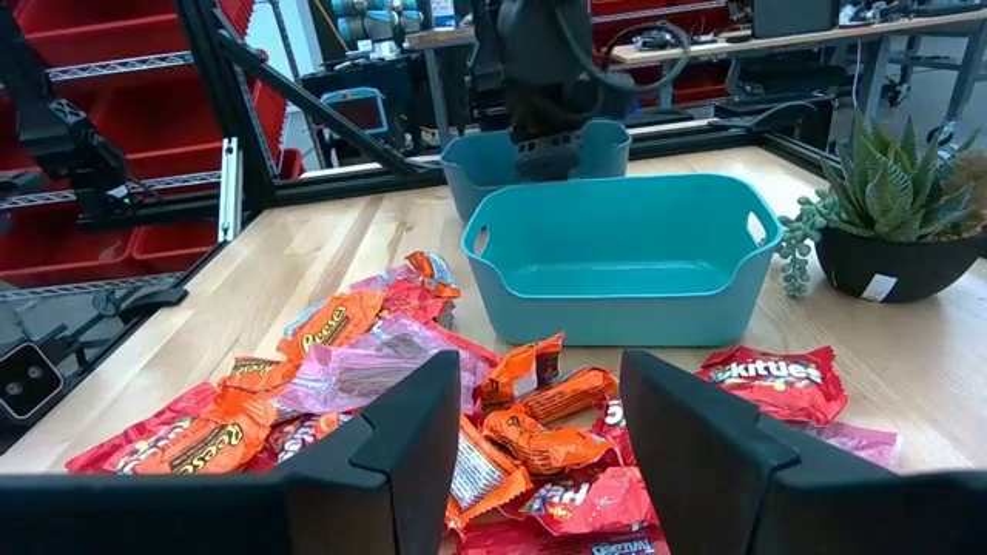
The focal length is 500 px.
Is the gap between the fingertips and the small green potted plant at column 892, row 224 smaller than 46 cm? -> yes
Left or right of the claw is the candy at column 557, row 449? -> right
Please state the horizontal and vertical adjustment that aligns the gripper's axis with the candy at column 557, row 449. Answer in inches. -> 0.7 in to the right, 4.2 in down
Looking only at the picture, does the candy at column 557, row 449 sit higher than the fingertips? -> no
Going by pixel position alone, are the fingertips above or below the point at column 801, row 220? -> below
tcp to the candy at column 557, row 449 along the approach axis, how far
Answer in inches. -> 4.1 in
